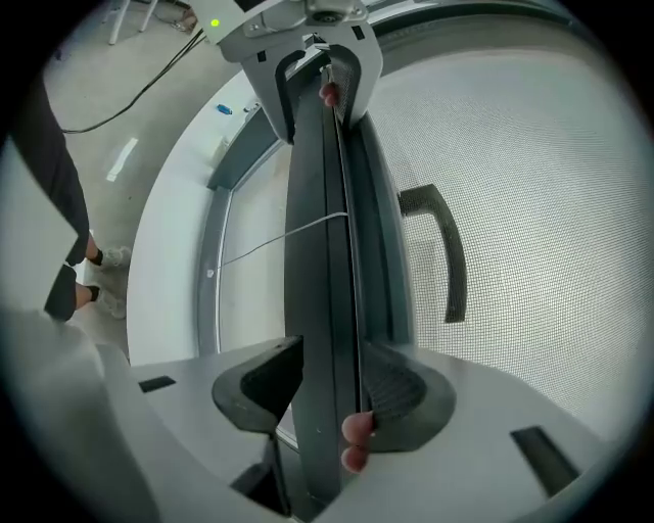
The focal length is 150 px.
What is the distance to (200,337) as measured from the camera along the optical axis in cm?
44.9

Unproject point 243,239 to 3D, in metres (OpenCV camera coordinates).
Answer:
(-0.271, -0.068, 0.451)

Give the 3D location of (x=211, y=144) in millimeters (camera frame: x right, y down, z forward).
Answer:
(-532, -525, 494)

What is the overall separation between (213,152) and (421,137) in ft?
2.62

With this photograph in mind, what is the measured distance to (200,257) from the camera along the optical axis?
507 mm

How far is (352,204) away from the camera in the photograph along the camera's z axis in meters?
0.13

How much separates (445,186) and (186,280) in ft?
2.60

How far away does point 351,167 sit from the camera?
0.447 feet

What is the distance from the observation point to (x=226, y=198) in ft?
1.88

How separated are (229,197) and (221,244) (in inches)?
8.51

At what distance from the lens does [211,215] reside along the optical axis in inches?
20.96

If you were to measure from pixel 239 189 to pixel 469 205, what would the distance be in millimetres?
715

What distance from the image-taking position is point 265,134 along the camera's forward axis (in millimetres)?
386

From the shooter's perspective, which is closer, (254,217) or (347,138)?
(347,138)

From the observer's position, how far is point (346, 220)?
12.5cm

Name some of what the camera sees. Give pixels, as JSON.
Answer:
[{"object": "bar", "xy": [321, 267]}]

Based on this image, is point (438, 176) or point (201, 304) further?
point (201, 304)
